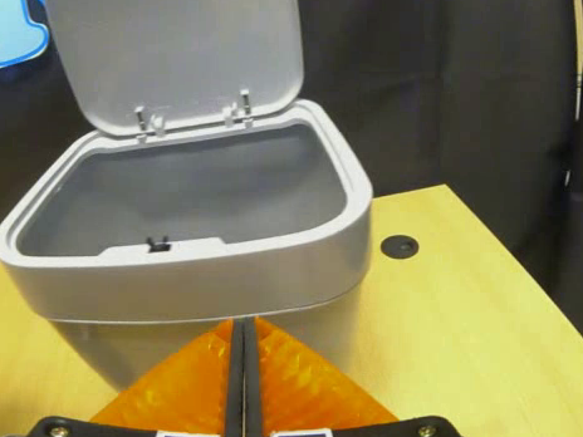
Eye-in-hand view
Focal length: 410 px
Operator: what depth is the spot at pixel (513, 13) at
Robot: Roughly 18.0 inches.
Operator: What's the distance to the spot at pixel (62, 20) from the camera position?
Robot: Maybe 9.0 inches.
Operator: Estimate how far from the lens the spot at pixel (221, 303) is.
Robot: Approximately 6.9 inches.
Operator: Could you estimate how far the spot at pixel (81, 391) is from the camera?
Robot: I'd estimate 14.5 inches.
